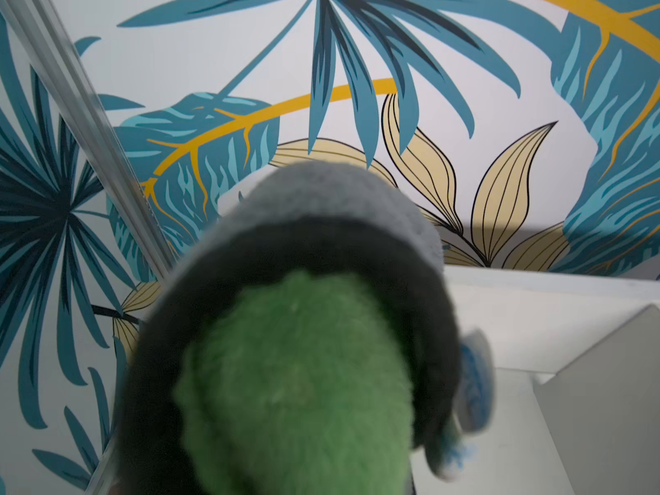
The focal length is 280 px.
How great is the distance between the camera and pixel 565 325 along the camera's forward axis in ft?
0.54

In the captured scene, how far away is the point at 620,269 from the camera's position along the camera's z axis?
513 millimetres

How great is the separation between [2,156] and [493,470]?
19.41 inches

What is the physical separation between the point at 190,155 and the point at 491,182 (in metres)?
0.43

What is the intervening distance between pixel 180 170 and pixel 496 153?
1.445 feet

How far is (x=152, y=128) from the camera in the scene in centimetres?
35.5

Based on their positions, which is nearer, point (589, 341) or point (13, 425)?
point (589, 341)

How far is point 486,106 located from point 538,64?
0.05 m

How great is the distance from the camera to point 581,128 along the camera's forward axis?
14.11 inches

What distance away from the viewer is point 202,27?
0.933ft

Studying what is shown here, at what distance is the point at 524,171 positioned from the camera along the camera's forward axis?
397 millimetres

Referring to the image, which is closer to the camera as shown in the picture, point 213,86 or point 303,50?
point 303,50

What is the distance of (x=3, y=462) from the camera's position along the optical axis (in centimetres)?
26.7

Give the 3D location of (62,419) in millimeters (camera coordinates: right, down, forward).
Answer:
(-349, 210, 332)

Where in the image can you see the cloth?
(340, 205)

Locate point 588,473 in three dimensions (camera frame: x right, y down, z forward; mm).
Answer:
(151, 124, 176)

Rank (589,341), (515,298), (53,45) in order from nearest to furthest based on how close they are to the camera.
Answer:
(515,298) → (589,341) → (53,45)

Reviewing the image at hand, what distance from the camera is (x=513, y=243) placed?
0.48 meters
